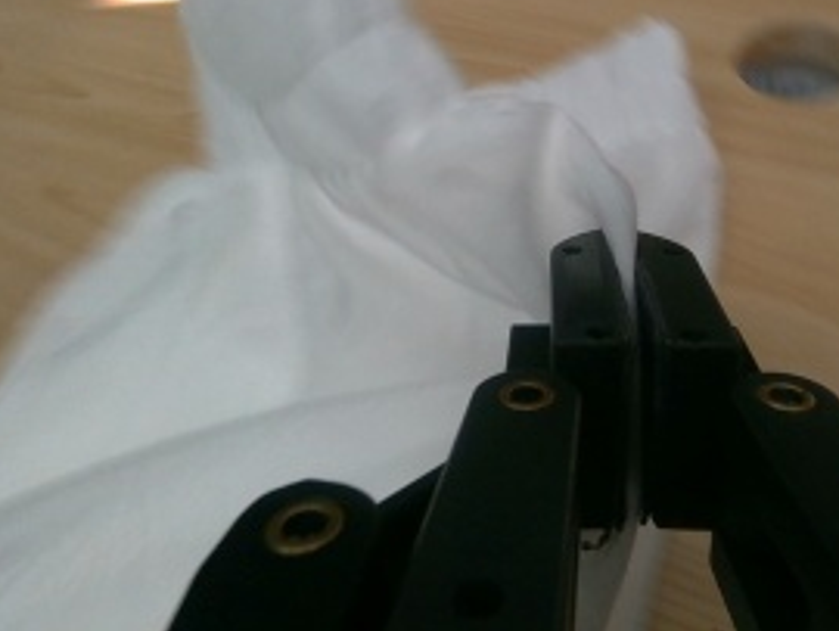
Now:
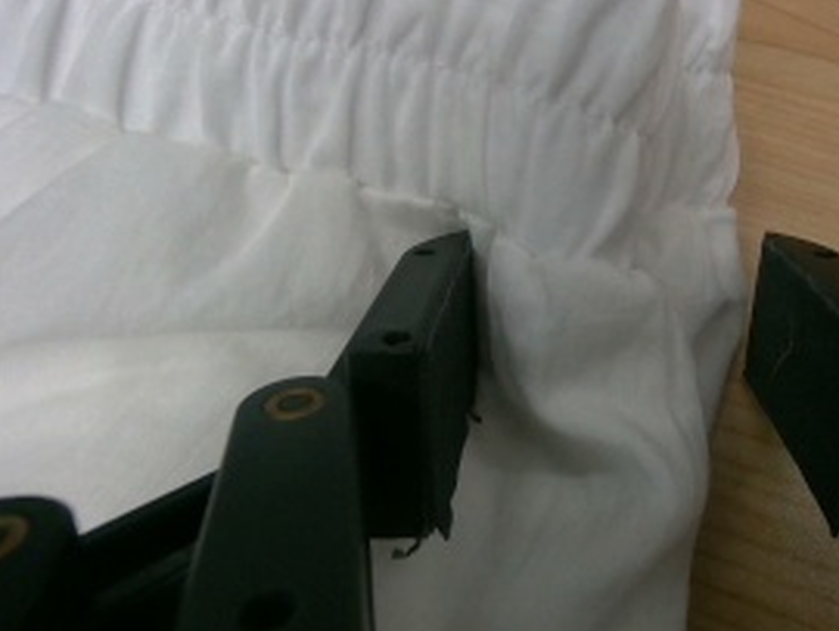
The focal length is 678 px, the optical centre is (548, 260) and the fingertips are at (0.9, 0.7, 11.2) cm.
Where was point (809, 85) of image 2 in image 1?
[751, 310]
